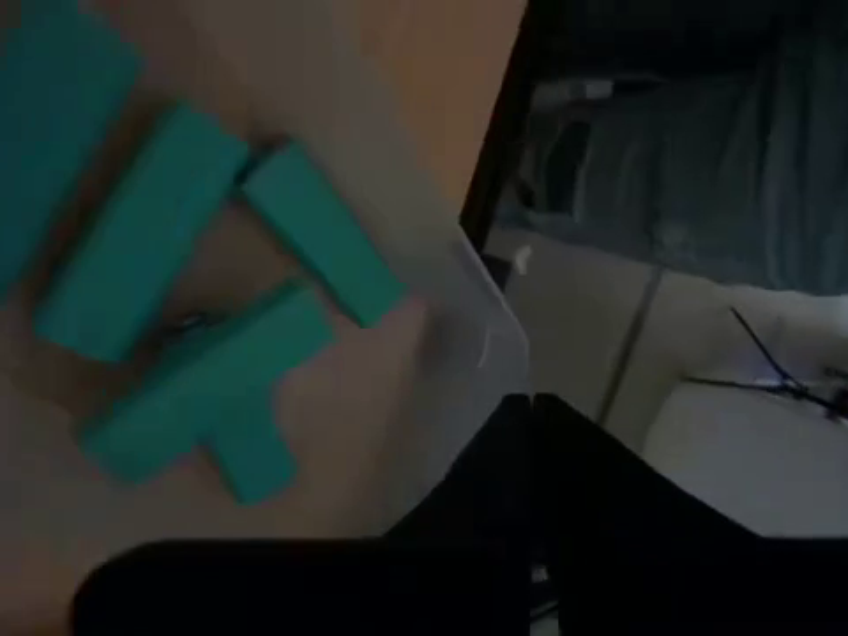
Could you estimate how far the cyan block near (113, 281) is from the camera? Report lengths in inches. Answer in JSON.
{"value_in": 6.2}
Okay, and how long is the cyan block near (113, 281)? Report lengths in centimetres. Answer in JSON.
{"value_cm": 7.4}
